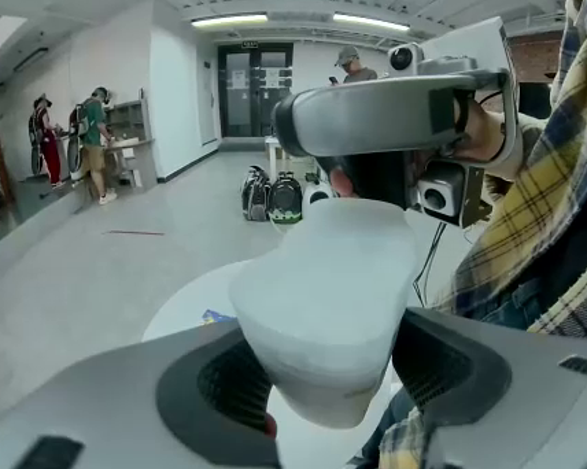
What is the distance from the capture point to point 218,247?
1.727 meters

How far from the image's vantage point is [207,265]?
1.553m

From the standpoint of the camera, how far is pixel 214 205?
93.33 inches

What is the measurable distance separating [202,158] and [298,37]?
3231mm

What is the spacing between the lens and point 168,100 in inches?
106.12

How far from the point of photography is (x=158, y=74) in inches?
91.22

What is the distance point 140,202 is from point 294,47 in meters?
4.372

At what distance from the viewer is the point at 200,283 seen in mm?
511

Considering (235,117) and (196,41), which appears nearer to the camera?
(196,41)

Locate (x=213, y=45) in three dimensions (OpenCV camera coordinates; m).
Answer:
(-1.988, -4.073, 3.492)

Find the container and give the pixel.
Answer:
(338, 274)

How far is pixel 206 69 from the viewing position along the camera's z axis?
11.673 ft

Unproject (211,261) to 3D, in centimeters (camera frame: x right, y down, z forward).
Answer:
(-62.7, 21.0, 159.2)

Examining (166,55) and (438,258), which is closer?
(438,258)

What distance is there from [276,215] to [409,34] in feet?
13.961

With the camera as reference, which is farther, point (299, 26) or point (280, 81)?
point (280, 81)

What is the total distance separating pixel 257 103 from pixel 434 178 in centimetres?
545.2

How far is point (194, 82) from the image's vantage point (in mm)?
3270
